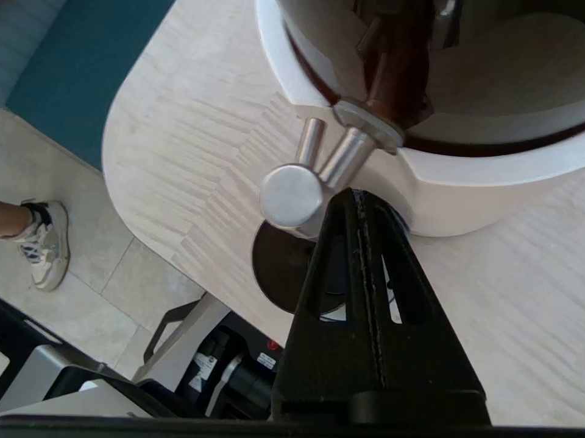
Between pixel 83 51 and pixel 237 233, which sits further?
pixel 83 51

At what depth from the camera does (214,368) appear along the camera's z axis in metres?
1.008

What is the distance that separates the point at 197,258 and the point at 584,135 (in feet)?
1.260

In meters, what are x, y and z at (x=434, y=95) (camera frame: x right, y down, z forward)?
(0.049, -0.043, 0.133)

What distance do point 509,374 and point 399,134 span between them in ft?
0.998

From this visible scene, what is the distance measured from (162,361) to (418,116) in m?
0.994

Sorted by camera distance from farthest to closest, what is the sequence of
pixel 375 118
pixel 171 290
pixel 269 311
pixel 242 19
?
1. pixel 171 290
2. pixel 242 19
3. pixel 269 311
4. pixel 375 118

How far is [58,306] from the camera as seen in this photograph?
4.659ft

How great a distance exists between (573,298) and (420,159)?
28.9 cm

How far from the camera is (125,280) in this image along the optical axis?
1348mm

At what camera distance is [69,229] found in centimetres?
144.4

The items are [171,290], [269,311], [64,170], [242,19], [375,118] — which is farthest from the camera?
[64,170]

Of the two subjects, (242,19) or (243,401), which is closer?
(242,19)

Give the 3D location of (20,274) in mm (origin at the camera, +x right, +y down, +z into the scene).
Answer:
(-976, 201, 1486)

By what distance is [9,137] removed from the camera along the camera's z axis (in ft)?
5.191

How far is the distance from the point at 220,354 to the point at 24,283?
91.3 centimetres

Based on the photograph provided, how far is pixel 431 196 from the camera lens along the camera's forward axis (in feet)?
0.624

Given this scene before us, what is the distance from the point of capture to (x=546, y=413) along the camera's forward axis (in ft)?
1.116

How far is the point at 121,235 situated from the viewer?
137.2 centimetres

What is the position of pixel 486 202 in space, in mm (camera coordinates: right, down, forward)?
(103, -9, 202)

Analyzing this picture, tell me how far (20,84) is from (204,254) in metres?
0.892

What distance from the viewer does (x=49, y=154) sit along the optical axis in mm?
1512

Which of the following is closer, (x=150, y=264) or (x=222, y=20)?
(x=222, y=20)
